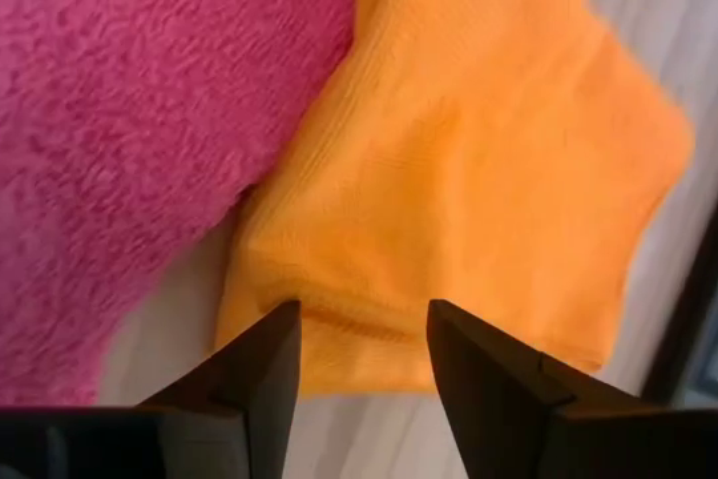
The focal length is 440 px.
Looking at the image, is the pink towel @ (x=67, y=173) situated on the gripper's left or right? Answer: left
